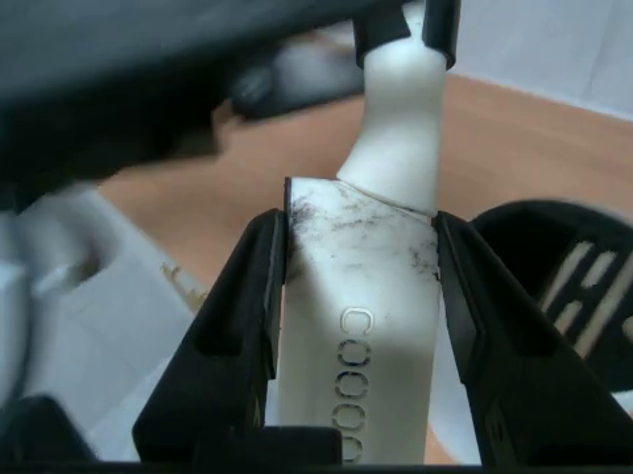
The 3D distance between pixel (177, 221) and pixel (383, 396) comes to 59.3 cm.
The segment joining pixel (528, 63) and pixel (458, 200) has a length of 30.5 cm.
Along the camera's viewing axis, pixel (458, 200) is 58.9 cm out.
The distance from the camera to pixel (422, 227) is 13.3 cm.
Of the two, pixel (528, 63) and pixel (309, 348), the farther is pixel (528, 63).
